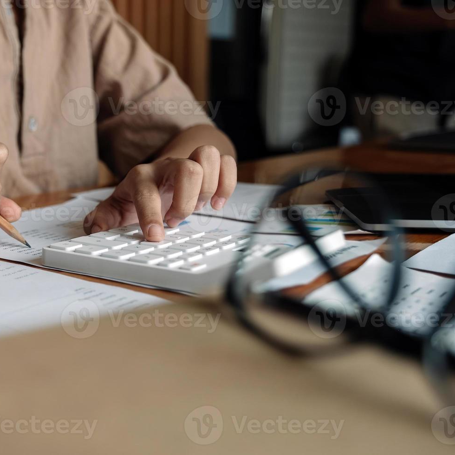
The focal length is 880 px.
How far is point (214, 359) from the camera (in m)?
0.36
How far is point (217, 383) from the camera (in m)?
0.35
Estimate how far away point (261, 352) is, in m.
0.37
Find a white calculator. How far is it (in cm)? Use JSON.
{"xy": [179, 257], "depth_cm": 51.0}
